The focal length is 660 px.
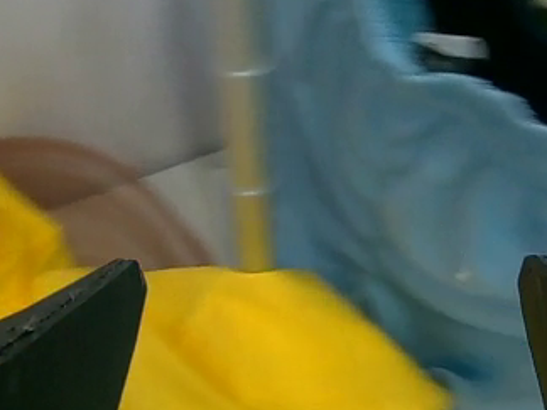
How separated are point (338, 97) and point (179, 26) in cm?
23.1

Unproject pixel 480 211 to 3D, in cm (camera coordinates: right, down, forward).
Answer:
(9.7, 0.3, 30.1)

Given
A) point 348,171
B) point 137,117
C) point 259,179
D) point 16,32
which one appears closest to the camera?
point 259,179

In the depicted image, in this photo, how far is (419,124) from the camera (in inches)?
12.23

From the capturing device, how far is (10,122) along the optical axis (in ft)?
1.868

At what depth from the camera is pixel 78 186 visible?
0.567 meters

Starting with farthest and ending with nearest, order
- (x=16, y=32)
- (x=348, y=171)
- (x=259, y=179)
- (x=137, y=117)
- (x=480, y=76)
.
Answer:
(x=137, y=117) → (x=16, y=32) → (x=348, y=171) → (x=259, y=179) → (x=480, y=76)

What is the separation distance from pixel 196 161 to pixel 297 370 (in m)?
0.320

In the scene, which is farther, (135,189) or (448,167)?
(135,189)

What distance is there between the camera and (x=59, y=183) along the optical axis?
570 millimetres

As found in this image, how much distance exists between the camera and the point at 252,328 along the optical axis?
0.441m

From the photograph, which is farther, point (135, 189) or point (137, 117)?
point (137, 117)

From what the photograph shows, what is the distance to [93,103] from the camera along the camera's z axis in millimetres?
588

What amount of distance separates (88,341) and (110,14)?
0.446 metres

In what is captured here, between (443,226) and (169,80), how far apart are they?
0.342 meters

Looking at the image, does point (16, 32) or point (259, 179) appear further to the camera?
point (16, 32)

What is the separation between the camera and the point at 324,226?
19.65 inches

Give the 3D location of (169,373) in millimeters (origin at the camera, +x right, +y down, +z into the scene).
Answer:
(-68, 110, 438)

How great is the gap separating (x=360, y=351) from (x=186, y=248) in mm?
161

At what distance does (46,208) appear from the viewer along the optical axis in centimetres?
60.5

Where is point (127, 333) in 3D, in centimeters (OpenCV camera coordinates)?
(-3.1, 2.7, 14.2)

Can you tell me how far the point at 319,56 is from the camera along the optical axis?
38.1cm

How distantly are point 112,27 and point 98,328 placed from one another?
0.448 metres
